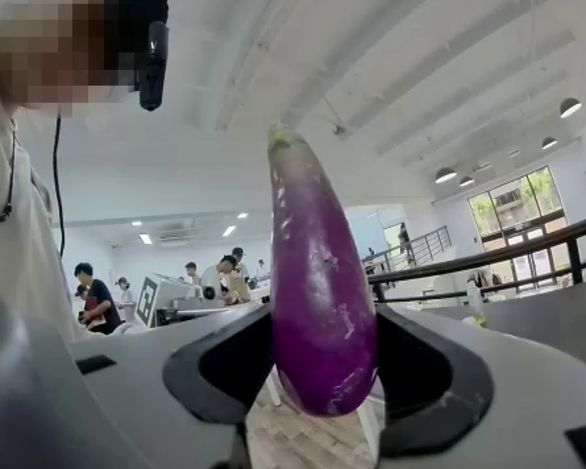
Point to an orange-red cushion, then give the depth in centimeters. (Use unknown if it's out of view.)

unknown

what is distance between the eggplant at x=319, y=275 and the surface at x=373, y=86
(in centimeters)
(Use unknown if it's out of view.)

340.6 centimeters.

